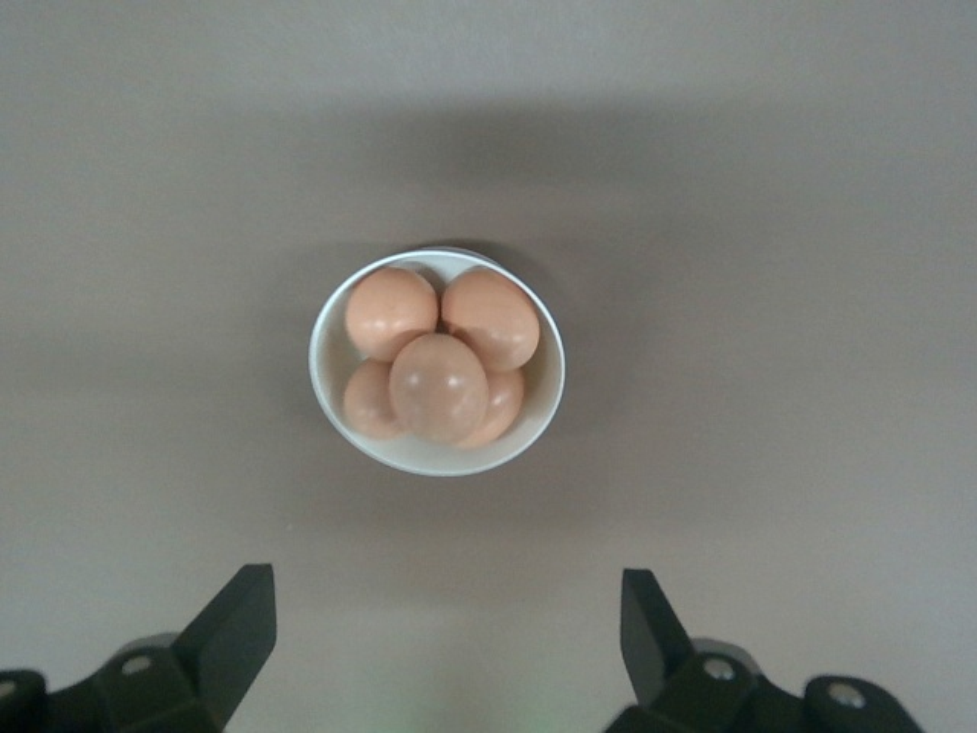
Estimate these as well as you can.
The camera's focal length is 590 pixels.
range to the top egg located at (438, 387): 10.0 inches
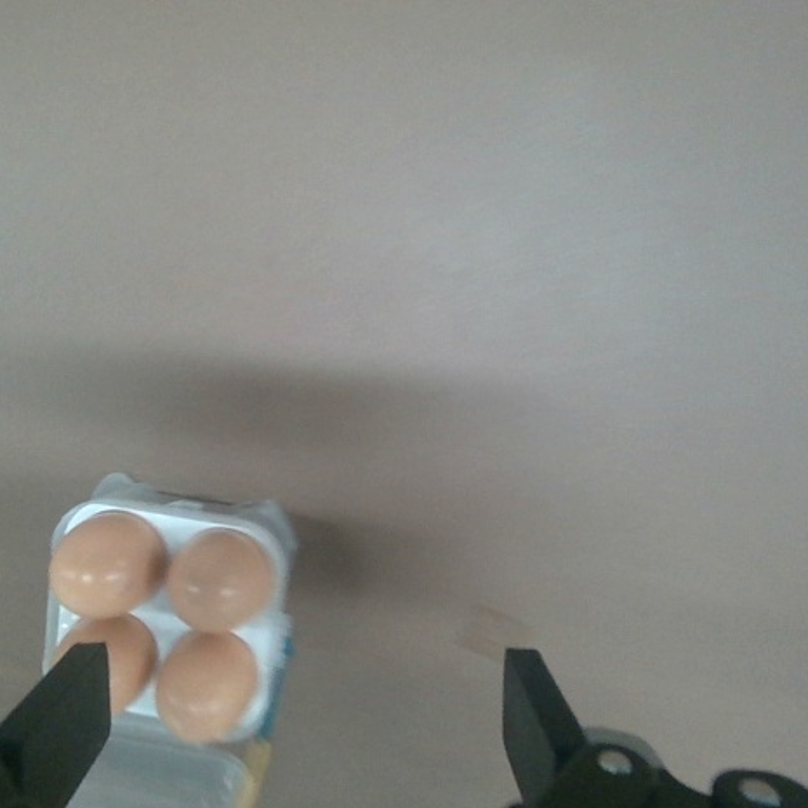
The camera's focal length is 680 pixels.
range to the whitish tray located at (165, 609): 11.4 inches
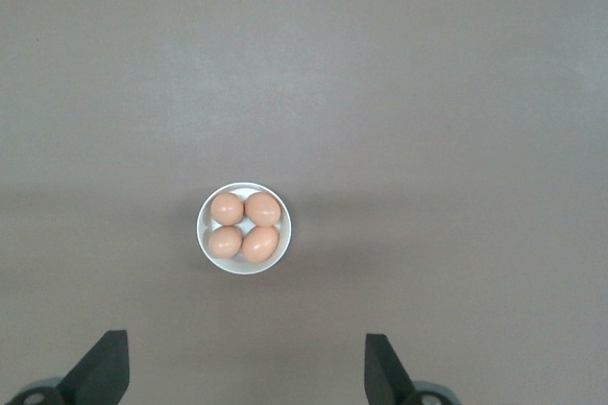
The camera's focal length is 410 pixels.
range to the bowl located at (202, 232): 20.5 inches
